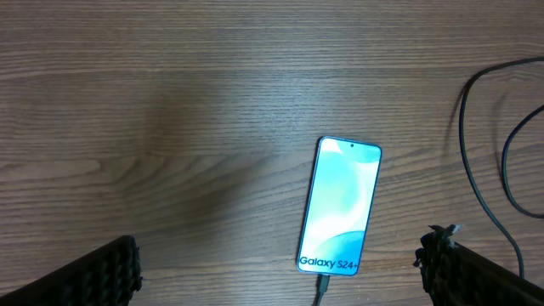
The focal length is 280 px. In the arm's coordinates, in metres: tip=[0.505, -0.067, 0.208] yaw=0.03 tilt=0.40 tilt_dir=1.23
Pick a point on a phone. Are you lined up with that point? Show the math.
Phone: at (348, 158)
Spot straight below the gripper: (242, 168)
Gap right in the image ≈ 0.117 m
Gap up in the image ≈ 0.010 m
Image right, in the arm's axes = (cos(yaw), sin(yaw)) = (cos(0.03), sin(0.03)) = (1.000, 0.030)
Image up, in the arm's axes = (-sin(yaw), cos(yaw)) = (-0.030, 1.000)
Move = gap right · image right + gap up · image up = 0.117 · (1.000, 0.030) + 0.010 · (-0.030, 1.000) = (0.117, 0.014) m
Goal = tip + move = (0.505, -0.067) + (0.117, 0.014) = (0.622, -0.053) m
Length of the move = √(0.117² + 0.014²) = 0.118 m
Lined up (within 0.02 m)? 0.118 ≥ 0.02, so no
